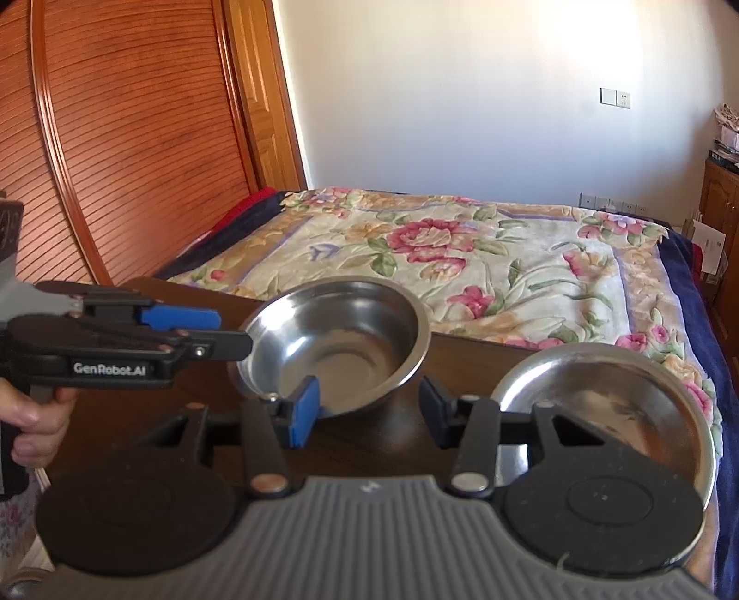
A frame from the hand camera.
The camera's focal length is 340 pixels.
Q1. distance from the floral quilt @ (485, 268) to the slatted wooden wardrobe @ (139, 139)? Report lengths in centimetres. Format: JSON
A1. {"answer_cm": 104.3}

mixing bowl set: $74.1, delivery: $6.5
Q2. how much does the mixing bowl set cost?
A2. $74.1

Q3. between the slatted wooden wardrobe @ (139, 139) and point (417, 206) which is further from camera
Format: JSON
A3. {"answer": "point (417, 206)"}

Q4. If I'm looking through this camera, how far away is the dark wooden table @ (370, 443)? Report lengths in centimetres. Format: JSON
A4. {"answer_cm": 18.7}

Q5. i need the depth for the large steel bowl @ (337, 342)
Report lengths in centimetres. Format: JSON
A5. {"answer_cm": 20.0}

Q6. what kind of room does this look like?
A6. a bedroom

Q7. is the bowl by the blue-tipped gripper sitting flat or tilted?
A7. it's tilted, with one side raised.

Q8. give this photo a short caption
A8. grippers handling shiny metal bowls

